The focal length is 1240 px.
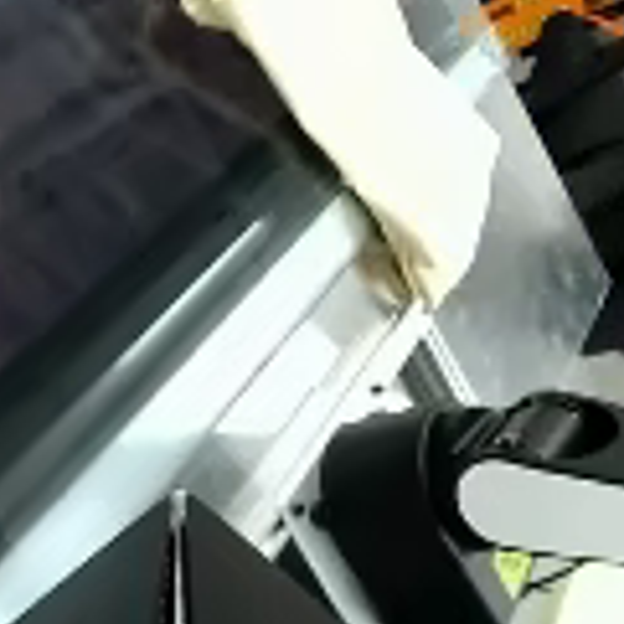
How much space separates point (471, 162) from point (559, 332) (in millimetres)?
240

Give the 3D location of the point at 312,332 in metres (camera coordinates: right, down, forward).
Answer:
(0.000, 0.013, 0.804)

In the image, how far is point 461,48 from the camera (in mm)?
1088

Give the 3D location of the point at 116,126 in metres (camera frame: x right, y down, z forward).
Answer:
(-0.112, -0.107, 0.706)

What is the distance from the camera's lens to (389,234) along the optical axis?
2.921ft

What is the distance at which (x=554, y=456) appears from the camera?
0.635 m

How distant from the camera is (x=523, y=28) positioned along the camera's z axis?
2.586 m

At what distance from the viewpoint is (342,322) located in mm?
836

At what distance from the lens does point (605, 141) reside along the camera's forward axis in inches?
76.23

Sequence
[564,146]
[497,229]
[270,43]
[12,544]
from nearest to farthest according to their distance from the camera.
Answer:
[12,544], [270,43], [497,229], [564,146]

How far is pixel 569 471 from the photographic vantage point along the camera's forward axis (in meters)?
0.619

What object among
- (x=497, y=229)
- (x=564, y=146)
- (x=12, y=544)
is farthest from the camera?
(x=564, y=146)

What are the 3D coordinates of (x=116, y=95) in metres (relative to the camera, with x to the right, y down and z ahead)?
(-0.113, -0.125, 0.712)

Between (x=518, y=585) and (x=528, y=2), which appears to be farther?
(x=528, y=2)

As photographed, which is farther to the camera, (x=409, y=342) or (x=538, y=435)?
(x=409, y=342)

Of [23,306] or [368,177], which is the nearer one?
[23,306]

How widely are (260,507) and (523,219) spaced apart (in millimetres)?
502

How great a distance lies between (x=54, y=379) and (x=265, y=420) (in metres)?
0.161

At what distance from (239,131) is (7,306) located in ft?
0.815

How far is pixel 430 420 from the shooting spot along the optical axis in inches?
28.03

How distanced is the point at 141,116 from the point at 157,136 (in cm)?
1.6

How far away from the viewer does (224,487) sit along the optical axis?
0.693 m

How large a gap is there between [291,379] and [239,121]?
0.171 metres
